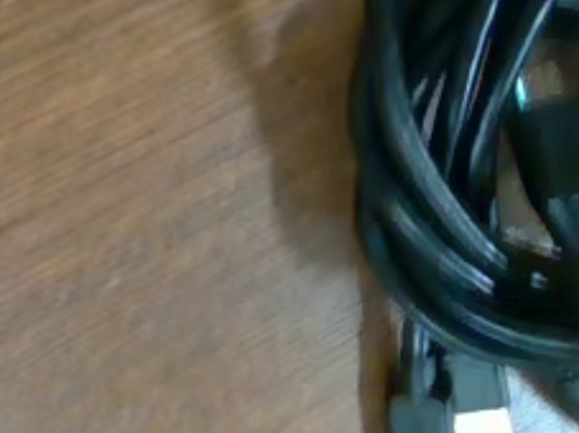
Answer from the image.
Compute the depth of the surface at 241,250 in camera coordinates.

around 0.170 meters

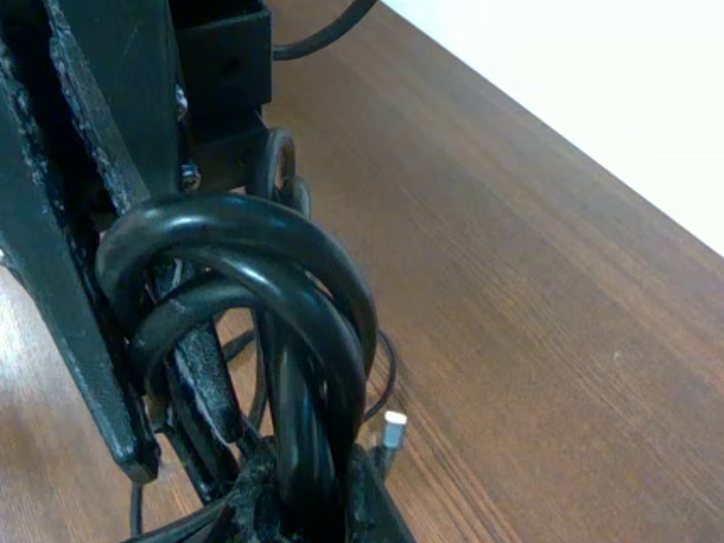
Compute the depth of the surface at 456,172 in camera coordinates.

around 0.655 meters

